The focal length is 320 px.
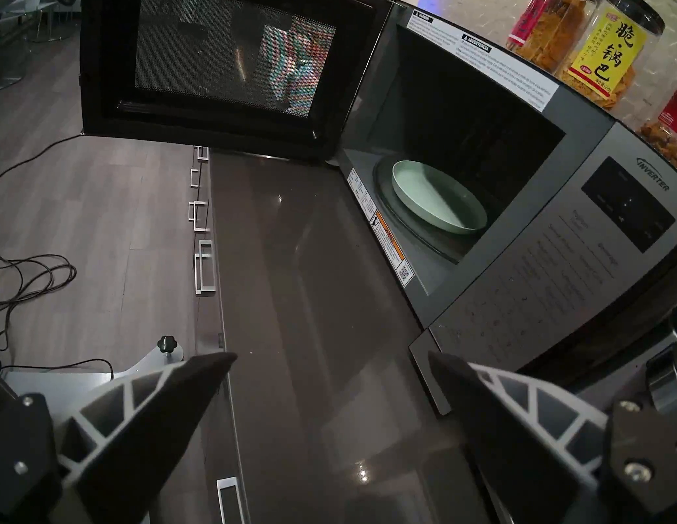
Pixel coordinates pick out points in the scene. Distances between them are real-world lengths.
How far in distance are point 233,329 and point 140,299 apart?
3.556 feet

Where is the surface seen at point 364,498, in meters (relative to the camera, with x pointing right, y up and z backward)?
(0.023, -0.205, -0.253)

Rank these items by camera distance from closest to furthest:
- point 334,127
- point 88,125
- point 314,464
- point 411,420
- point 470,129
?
point 314,464
point 411,420
point 88,125
point 334,127
point 470,129

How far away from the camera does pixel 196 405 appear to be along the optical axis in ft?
0.29

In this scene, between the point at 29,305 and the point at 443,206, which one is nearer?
the point at 443,206

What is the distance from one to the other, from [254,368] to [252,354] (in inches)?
0.58

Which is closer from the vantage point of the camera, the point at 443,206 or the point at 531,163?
the point at 443,206

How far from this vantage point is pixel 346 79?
510 millimetres

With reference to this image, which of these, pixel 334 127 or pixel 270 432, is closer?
pixel 270 432

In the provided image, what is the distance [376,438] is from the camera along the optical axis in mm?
295

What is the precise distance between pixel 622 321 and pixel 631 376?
3.6 centimetres

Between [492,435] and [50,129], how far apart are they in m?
2.63

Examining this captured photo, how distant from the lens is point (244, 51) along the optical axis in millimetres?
440

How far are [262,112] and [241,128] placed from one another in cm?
4.3

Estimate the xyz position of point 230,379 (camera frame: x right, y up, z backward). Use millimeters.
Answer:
(-100, -109, -283)

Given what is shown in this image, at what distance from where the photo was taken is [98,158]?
5.397 feet

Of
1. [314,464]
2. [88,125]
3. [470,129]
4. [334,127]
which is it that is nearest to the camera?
[314,464]

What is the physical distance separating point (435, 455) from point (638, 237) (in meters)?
0.26

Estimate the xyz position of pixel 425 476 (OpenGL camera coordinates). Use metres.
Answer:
(0.085, -0.206, -0.283)

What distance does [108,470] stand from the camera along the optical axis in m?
0.06

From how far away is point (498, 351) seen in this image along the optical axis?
262mm

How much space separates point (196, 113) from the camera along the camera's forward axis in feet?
1.56

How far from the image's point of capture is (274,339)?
330mm
